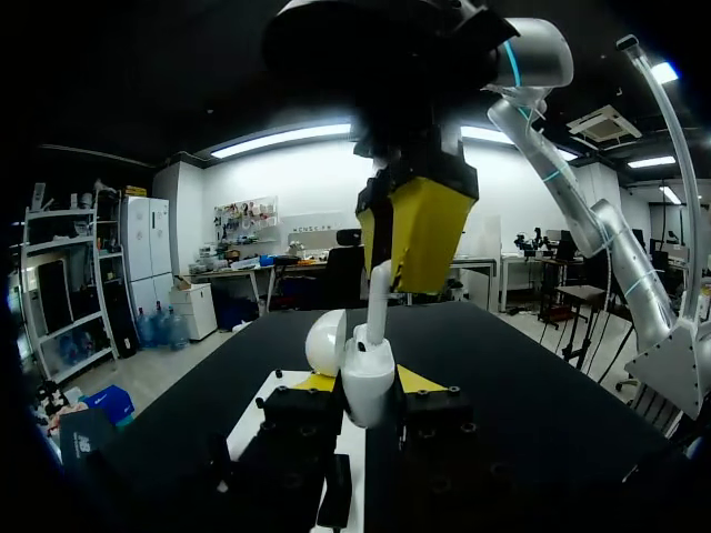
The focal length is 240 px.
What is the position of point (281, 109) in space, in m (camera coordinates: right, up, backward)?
(-1.209, 2.285, -2.359)

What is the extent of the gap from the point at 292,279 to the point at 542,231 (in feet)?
12.480

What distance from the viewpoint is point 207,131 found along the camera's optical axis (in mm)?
2330

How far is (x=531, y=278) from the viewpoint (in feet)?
10.083

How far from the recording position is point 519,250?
2982 mm

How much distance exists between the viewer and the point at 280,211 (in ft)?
10.020

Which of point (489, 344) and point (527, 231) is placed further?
point (527, 231)

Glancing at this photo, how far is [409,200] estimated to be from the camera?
70mm

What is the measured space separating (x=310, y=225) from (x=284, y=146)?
1364 millimetres

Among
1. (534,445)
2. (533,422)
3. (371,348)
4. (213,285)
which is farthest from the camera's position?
(213,285)

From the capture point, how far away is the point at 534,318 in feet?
7.871

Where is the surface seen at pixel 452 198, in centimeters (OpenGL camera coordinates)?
(2.6, 2.6, -6.8)

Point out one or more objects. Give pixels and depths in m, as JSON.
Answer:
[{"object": "white earbud case", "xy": [364, 382], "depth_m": 0.097}]

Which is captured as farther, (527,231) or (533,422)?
(527,231)

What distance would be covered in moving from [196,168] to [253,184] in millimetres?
1261

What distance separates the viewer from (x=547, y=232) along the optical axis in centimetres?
290.7

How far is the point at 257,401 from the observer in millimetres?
251

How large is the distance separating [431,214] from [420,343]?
1.414 ft
